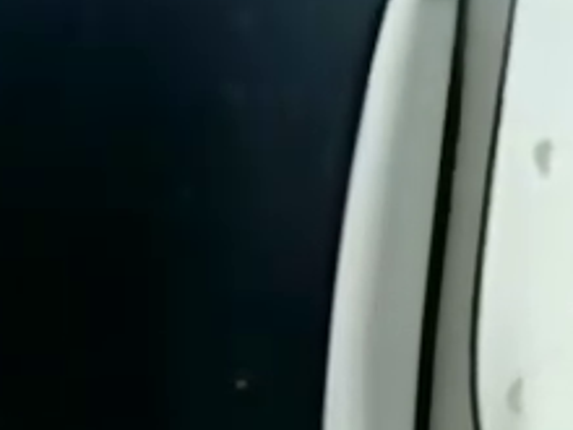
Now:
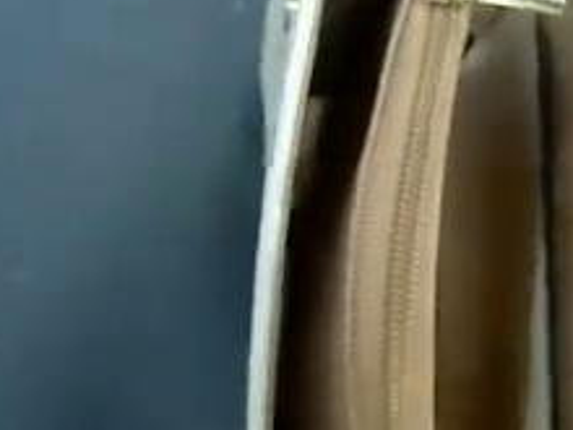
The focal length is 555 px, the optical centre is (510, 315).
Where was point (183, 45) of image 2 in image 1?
[365, 22]
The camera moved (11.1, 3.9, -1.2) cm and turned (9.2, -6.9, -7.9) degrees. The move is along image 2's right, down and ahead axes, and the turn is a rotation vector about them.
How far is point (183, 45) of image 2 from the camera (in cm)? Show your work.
Same point in image 1: (365, 22)
Lens distortion: too large to triangulate
Depth by eye ≈ 16.6 cm
